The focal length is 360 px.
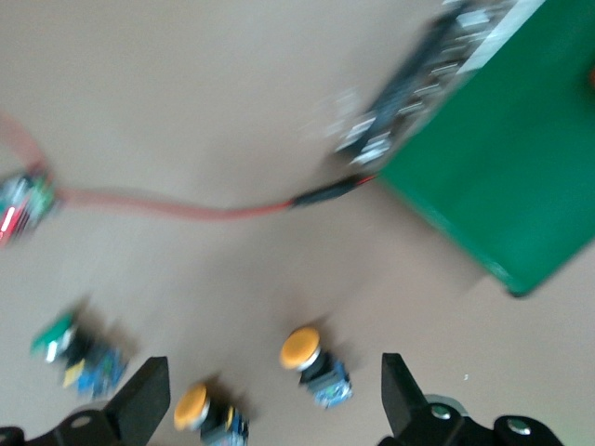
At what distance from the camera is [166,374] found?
14.8 cm

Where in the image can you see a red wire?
(186,209)

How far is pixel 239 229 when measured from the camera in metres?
0.31

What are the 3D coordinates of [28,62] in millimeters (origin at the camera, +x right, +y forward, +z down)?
(-195, 257, -118)

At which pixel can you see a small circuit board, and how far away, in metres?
(24,205), 0.285 metres

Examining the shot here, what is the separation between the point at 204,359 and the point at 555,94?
1.177ft

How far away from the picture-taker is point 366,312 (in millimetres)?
346

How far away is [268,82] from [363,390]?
319 mm

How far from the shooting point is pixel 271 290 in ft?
1.09

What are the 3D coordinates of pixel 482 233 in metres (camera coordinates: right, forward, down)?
(0.123, 0.243, 0.005)

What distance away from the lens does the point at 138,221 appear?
304mm

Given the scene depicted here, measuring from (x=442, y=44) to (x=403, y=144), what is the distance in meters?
0.07

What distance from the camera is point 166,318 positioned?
34.2 cm

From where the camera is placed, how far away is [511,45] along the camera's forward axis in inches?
7.88

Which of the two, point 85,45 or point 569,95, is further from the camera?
point 85,45

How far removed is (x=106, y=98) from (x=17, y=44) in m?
0.07

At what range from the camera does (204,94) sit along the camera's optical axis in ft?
0.88

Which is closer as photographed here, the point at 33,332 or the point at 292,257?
the point at 292,257

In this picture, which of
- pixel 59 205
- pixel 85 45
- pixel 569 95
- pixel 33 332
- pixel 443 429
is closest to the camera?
pixel 443 429
